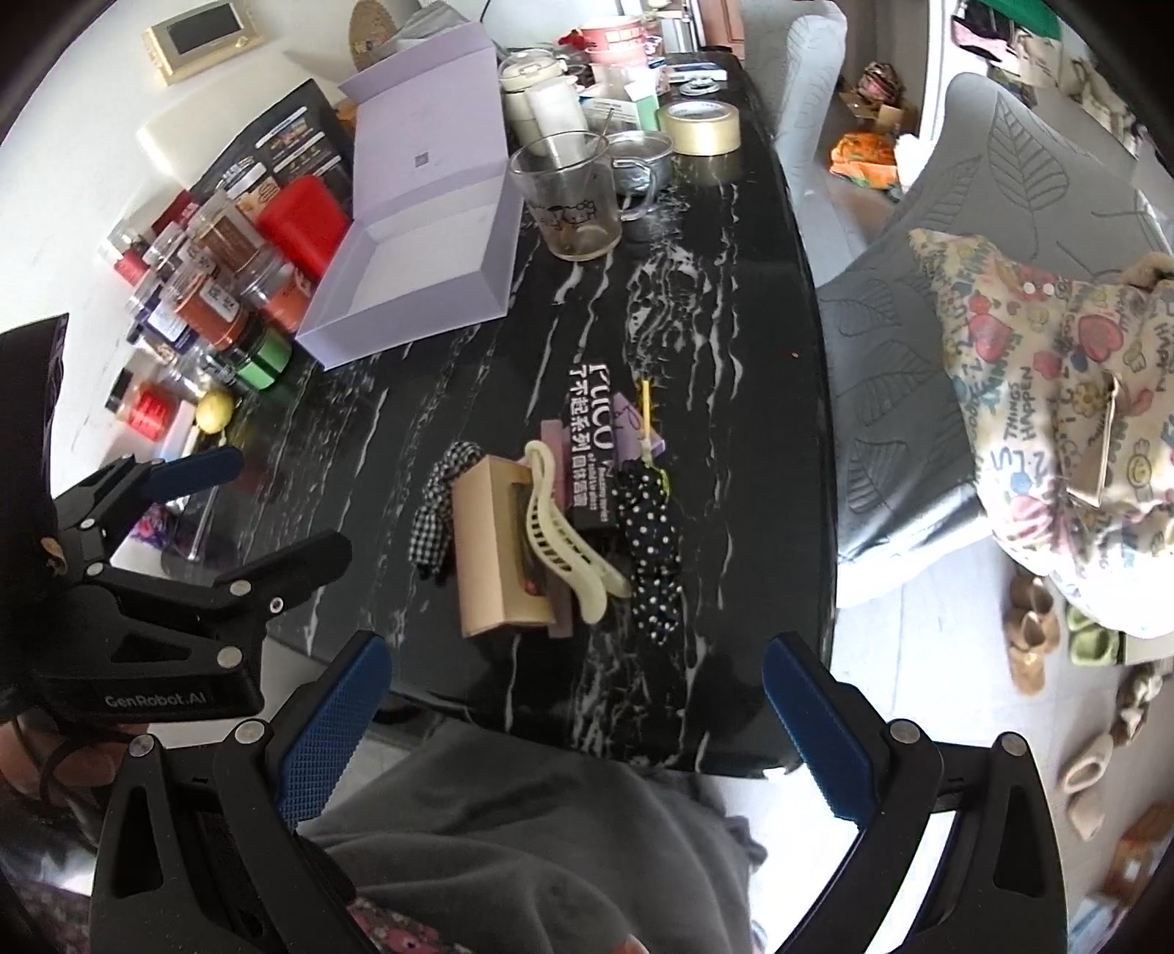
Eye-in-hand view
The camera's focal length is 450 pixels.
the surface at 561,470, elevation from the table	3.6 centimetres
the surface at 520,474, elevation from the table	3.7 centimetres
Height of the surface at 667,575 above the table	3.1 centimetres
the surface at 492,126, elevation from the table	9.4 centimetres
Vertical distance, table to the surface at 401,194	6.2 centimetres
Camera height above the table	26.8 centimetres
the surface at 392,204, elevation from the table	5.5 centimetres
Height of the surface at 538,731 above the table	0.0 centimetres
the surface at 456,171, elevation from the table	6.4 centimetres
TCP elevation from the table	13.9 centimetres
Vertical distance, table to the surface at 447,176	6.2 centimetres
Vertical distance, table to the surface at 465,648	0.0 centimetres
